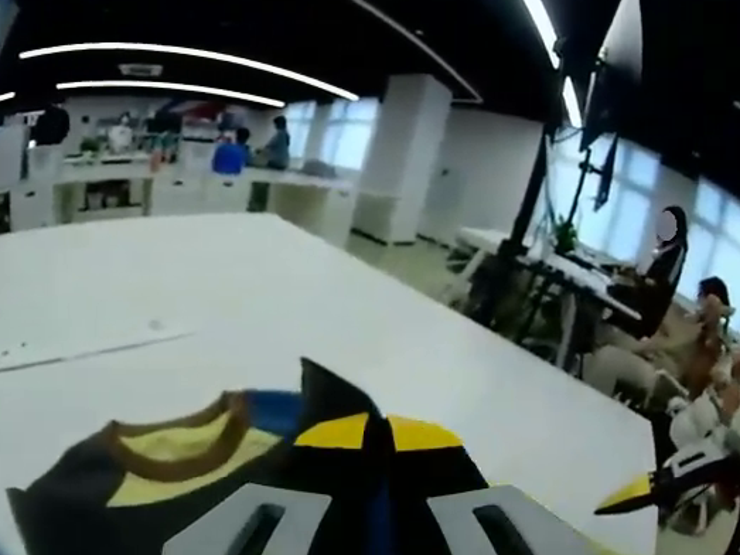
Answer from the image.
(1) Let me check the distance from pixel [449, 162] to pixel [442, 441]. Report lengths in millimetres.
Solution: 5035 millimetres or so.
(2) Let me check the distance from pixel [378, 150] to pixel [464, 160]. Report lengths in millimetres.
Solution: 1405 millimetres or so.
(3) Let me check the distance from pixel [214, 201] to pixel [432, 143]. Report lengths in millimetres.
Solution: 3318 millimetres or so.
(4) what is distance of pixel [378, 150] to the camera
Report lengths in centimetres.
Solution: The camera is 416.4 centimetres from pixel [378, 150].
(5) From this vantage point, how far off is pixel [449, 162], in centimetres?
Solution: Depth: 455.2 centimetres.
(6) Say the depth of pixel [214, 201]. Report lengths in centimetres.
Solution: It's roughly 195.4 centimetres from the lens.
